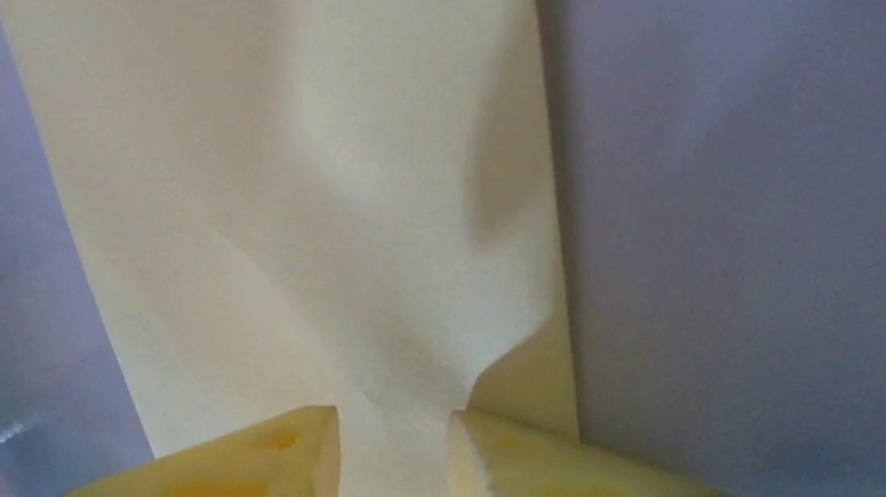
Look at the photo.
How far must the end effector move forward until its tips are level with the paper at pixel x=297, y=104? about 0.9 cm
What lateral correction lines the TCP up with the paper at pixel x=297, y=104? left 1.3 cm
